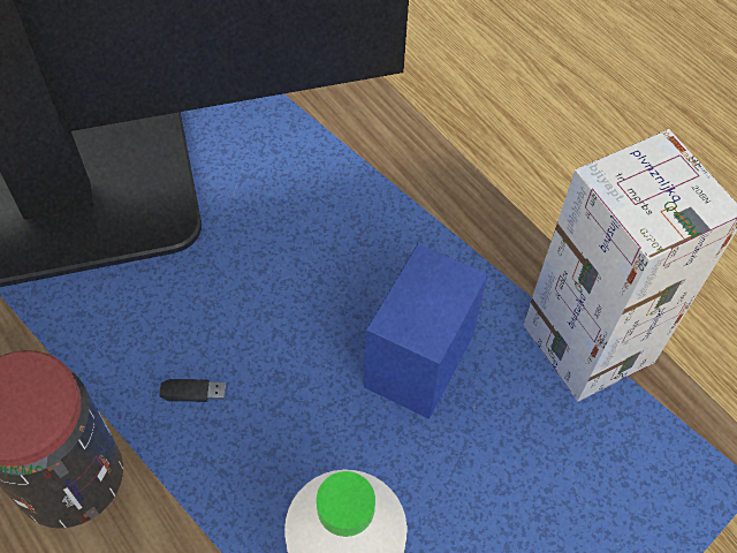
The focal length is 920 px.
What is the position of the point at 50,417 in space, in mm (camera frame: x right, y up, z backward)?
(-181, -80, -520)

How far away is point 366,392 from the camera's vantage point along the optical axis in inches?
26.36

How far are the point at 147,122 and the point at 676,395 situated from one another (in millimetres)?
480

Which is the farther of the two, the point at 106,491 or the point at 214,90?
the point at 214,90

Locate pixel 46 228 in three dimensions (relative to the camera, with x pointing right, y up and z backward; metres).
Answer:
(-0.256, 0.038, -0.728)

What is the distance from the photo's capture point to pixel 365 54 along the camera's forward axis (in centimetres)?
71.3

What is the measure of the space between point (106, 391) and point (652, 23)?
5.145ft

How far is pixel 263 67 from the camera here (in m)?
0.70

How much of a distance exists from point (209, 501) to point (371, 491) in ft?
0.64

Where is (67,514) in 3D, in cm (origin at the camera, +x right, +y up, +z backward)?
(-19.3, -15.2, -58.7)

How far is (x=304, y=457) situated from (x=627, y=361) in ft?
0.77

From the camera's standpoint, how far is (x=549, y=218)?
1630 mm

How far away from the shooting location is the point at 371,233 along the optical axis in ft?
2.44

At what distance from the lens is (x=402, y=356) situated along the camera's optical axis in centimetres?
60.2

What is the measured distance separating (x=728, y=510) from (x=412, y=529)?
213 millimetres

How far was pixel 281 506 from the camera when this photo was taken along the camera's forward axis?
2.044 ft

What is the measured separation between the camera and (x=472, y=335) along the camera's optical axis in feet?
2.27

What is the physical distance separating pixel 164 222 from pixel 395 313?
0.23m

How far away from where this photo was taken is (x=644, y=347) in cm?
64.1
